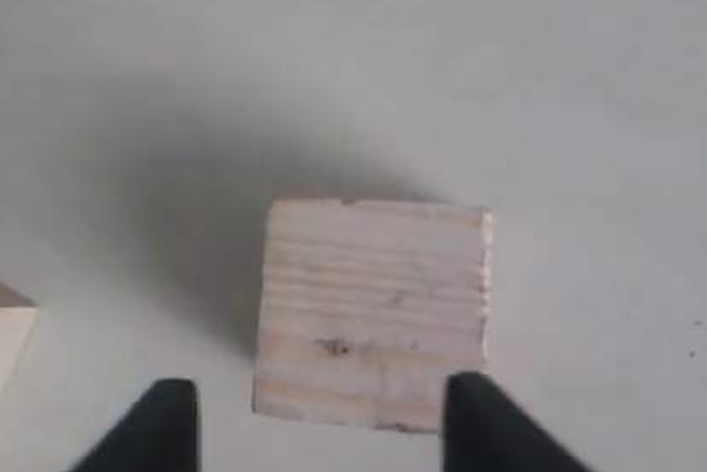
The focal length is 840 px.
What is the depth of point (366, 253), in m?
0.18
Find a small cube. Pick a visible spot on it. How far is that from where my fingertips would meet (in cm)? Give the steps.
Where the fingertips would meet: at (322, 440), depth: about 12.0 cm
Small cube: at (376, 287), depth: about 18.2 cm
Forward = object depth - fingertip depth = 18.2 - 12.0 = 6.2 cm
Right of the fingertips: about 1.3 cm
Down from the fingertips: about -1.6 cm
Total distance = sqrt(forward^2 + right^2 + down^2) = sqrt(6.2^2 + 1.3^2 + (-1.6)^2) = 6.5 cm
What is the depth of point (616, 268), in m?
0.22
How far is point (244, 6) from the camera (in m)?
0.25
